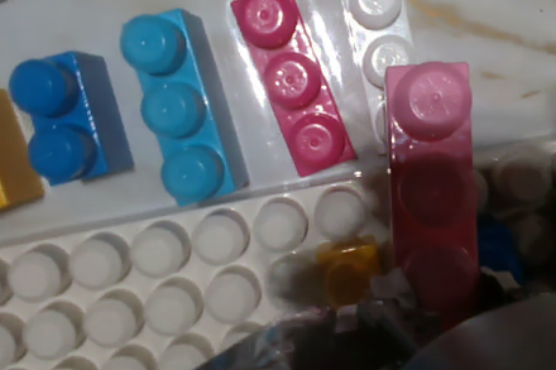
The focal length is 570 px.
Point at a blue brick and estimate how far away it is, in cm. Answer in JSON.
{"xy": [163, 39], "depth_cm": 26.5}
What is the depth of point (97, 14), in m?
0.32
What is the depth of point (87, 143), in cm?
28.0
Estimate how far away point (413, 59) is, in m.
0.29
